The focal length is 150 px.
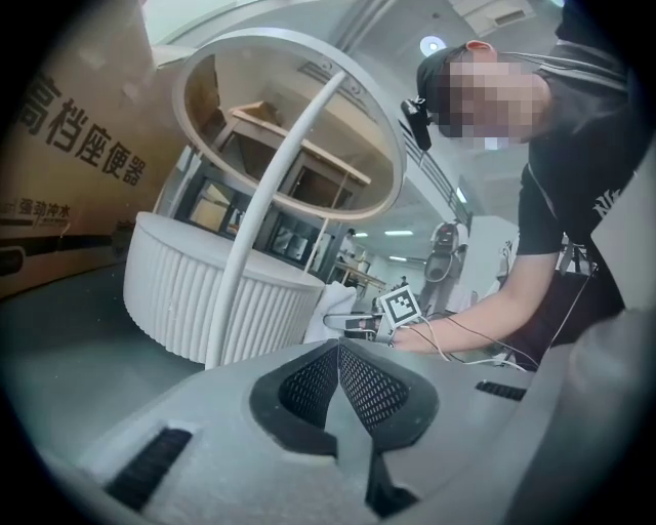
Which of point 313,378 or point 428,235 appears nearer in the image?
point 313,378

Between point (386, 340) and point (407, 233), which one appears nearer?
point (386, 340)

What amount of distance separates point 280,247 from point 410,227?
16.053 feet

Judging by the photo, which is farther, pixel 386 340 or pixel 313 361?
pixel 386 340

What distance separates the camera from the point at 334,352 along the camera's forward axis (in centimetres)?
9.9

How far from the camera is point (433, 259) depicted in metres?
1.811

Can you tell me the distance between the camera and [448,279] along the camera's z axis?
5.528 ft

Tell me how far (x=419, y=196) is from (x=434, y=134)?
2.229 m

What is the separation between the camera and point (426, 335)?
272 millimetres

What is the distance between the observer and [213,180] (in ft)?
1.817

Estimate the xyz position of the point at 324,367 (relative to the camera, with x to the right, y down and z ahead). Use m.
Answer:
(-0.005, 0.067, 0.088)

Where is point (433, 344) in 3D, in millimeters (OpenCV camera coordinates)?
(207, 167, 265)

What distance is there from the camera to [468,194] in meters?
3.994

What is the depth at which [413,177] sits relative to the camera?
8.450ft

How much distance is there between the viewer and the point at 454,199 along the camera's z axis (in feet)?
12.065

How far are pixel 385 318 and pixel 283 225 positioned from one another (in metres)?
0.624

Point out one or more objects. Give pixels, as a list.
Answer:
- white table leg [251, 218]

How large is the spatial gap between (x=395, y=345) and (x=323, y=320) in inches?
6.32
